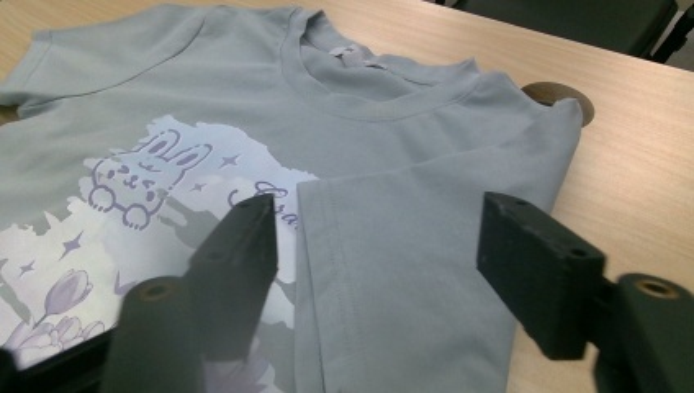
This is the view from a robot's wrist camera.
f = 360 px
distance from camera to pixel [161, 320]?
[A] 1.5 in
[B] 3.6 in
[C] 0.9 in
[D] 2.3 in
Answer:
[D]
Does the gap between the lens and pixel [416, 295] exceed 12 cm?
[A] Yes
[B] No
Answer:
[A]
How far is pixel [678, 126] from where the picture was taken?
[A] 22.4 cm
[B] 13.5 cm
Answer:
[A]
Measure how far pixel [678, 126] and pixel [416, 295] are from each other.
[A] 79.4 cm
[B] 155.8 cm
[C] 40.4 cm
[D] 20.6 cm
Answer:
[D]
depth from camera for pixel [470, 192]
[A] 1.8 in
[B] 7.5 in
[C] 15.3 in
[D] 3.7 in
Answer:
[B]
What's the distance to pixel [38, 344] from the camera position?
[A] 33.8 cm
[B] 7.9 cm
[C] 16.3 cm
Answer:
[C]
